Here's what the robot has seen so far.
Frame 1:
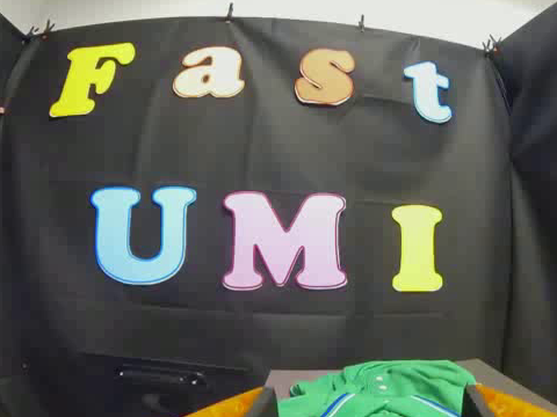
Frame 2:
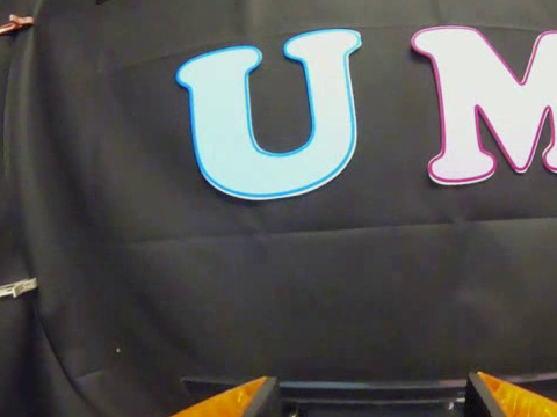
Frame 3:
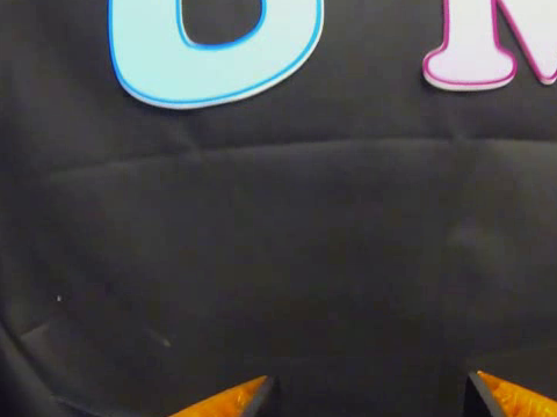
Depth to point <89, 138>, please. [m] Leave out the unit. 0.484
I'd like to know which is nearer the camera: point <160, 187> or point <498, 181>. point <498, 181>
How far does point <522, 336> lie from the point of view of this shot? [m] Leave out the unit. 0.488
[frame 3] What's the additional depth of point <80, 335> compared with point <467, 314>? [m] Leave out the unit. 0.166
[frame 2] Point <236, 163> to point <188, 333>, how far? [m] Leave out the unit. 0.375
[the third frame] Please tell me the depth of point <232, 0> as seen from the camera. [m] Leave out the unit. 0.390
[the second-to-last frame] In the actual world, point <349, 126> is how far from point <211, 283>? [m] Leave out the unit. 0.388
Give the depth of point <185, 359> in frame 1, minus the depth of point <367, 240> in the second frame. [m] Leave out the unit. 0.364
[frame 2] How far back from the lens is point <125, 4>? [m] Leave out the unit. 0.674
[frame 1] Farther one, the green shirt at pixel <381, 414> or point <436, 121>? point <436, 121>
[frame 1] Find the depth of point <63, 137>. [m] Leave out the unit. 1.108
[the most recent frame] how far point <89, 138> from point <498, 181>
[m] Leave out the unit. 0.553
